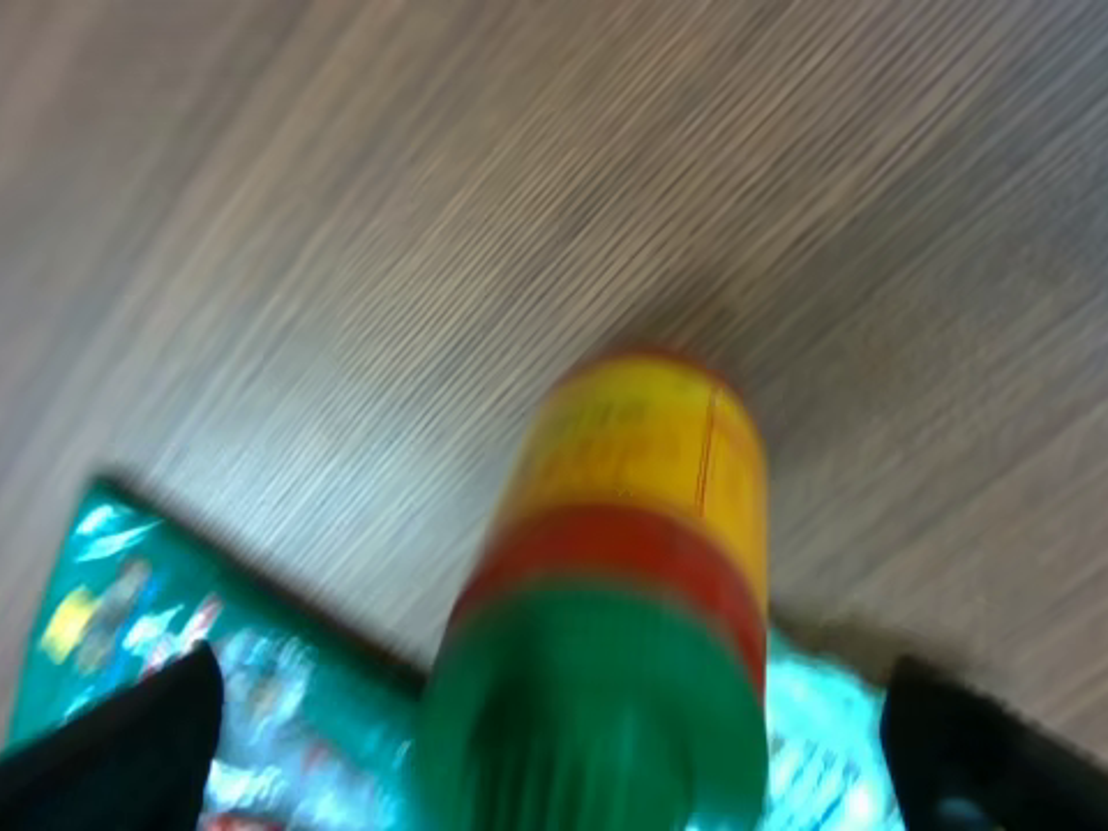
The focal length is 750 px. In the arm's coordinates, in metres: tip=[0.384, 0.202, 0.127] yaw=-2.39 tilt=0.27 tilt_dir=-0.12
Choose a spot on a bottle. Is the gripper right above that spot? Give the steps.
Bottle: at (592, 707)
Where the gripper would land: (549, 688)
Gap right in the image ≈ 0.006 m
Gap up in the image ≈ 0.000 m
Image right, in the arm's axes = (cos(yaw), sin(yaw)) = (cos(-2.39), sin(-2.39)) = (-0.731, -0.683)
Image up, in the arm's axes = (-sin(yaw), cos(yaw)) = (0.683, -0.731)
Move = gap right × image right + gap up × image up = 0.006 × (-0.731, -0.683) + 0.000 × (0.683, -0.731) = (-0.004, -0.004) m
Goal = tip + move = (0.384, 0.202) + (-0.004, -0.004) = (0.380, 0.198) m
Distance to move = √((-0.004)² + (-0.004)²) = 0.006 m
Lined up (within 0.02 m)? 0.006 < 0.02, so yes
